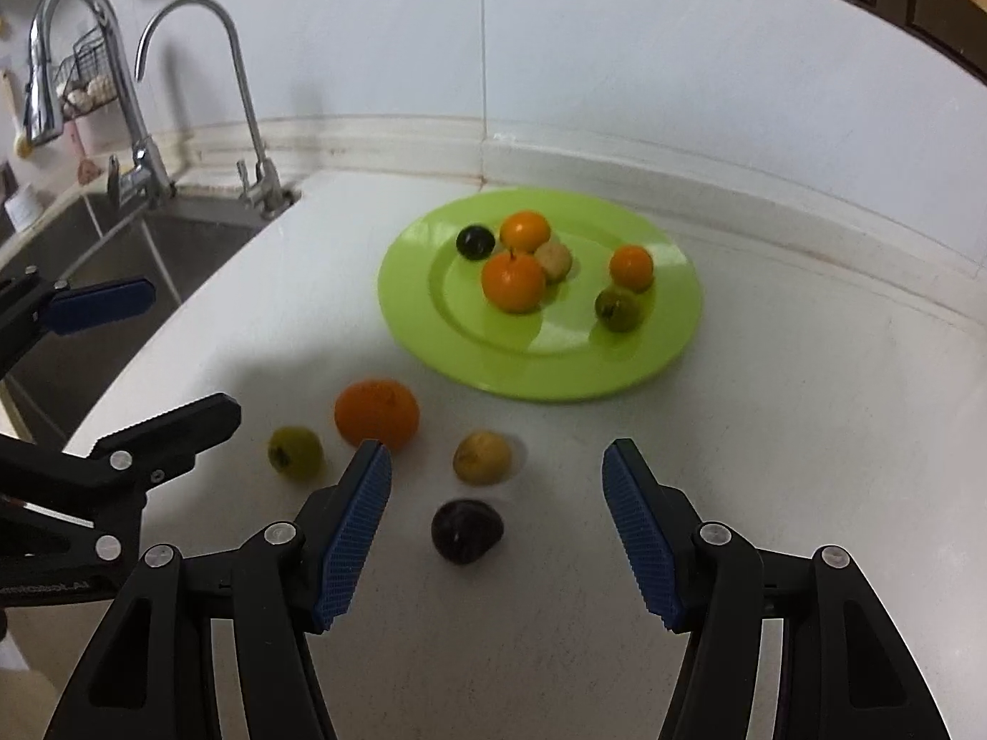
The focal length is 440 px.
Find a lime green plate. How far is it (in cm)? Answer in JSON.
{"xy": [552, 354], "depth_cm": 25.5}
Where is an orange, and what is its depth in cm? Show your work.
Pixel: (373, 409)
Edges: (334, 407), (419, 420)
Apparent span = sqrt((419 - 334)^2 + (420 - 407)^2) = 86 px
Actual span: about 4.1 cm
Depth = focal length * actual span / apparent span = 440 * 4.1 / 86 = 21.0 cm
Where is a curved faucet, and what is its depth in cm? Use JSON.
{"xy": [265, 192], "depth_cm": 40.8}
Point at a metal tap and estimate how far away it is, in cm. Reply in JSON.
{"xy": [146, 177], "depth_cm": 45.5}
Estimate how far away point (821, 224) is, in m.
0.322
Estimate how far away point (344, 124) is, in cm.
44.1
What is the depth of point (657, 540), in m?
0.075
